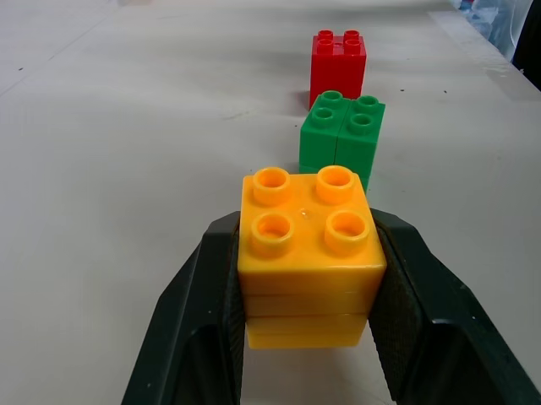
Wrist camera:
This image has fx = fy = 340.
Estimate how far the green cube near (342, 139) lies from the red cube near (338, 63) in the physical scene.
7.7 centimeters
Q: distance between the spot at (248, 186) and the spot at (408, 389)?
5.9 centimeters
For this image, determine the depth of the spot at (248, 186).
9.1 centimeters
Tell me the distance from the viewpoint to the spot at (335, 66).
19.3 centimeters
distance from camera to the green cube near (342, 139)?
13.8 centimeters
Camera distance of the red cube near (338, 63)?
19.2 centimeters
